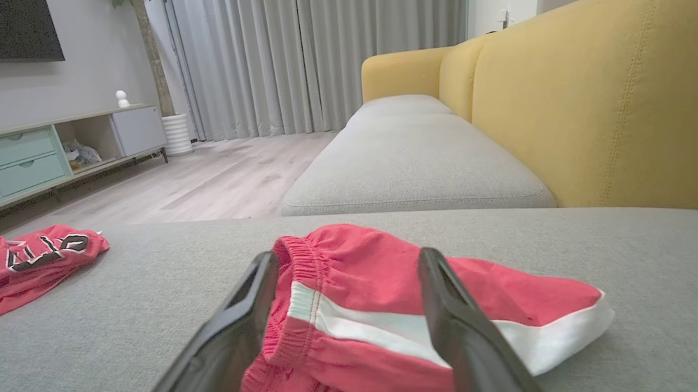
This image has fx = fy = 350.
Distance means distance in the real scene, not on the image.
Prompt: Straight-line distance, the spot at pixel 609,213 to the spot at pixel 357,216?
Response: Close to 32.8 cm.

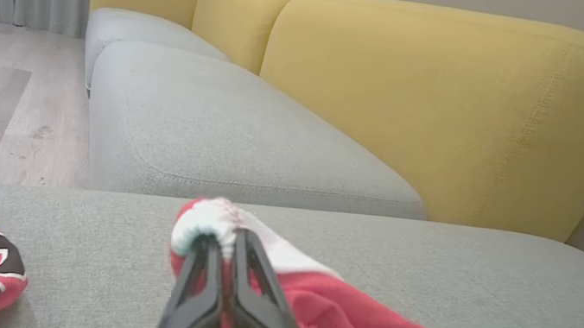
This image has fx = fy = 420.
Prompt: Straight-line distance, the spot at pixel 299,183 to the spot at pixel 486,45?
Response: Close to 46.5 cm.

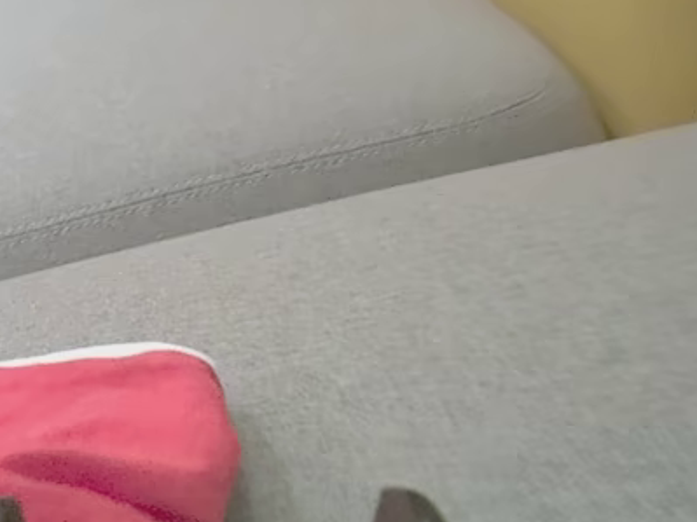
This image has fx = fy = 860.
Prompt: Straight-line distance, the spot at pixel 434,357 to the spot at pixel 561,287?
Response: Close to 4.9 cm.

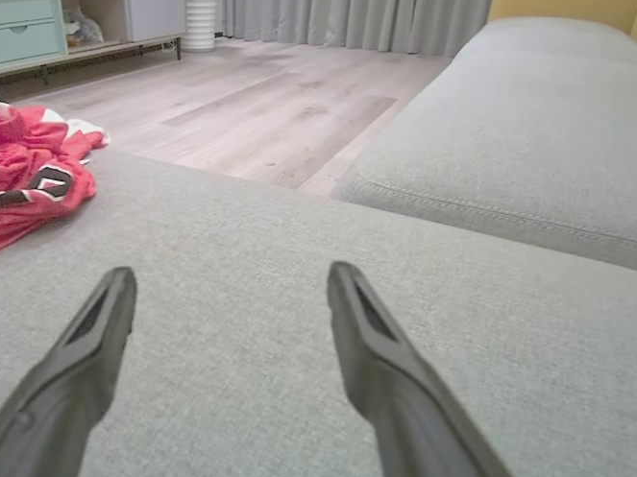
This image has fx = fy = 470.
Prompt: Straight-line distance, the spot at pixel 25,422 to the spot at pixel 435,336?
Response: Close to 23.4 cm.

